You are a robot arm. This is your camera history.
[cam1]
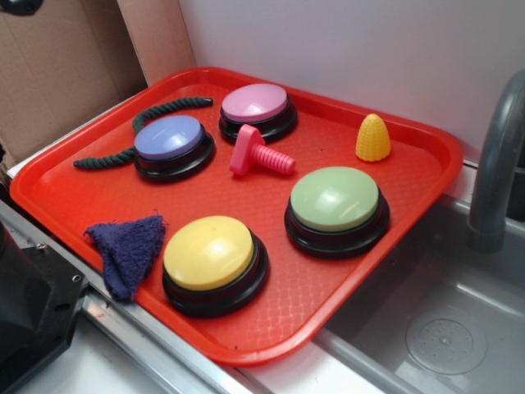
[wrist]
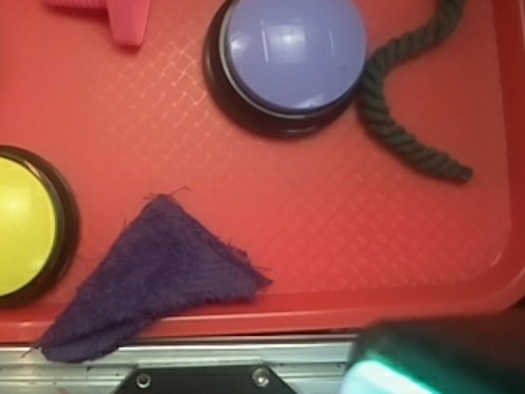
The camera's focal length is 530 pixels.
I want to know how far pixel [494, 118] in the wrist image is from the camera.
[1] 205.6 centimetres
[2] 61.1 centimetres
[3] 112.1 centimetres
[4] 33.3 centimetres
4
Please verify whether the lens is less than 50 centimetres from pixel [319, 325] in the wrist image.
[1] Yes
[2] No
1
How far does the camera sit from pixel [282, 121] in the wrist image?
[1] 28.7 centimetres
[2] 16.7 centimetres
1
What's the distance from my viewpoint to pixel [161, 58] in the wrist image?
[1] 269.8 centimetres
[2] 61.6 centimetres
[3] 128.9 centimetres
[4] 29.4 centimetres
4
